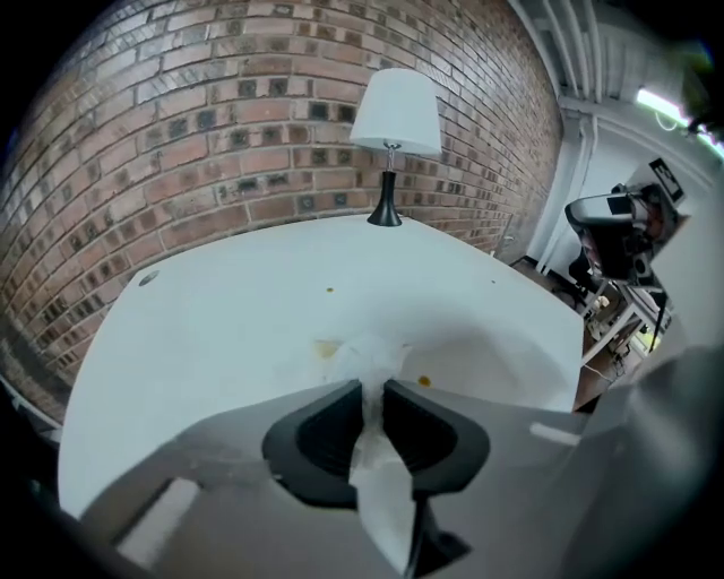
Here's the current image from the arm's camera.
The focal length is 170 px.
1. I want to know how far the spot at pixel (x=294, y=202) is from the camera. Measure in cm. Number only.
40.3
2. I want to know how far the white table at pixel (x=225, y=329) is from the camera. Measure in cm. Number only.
15.0
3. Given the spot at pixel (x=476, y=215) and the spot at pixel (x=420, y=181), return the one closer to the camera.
spot at pixel (x=420, y=181)
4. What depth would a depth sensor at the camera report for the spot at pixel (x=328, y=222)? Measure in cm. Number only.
43.3
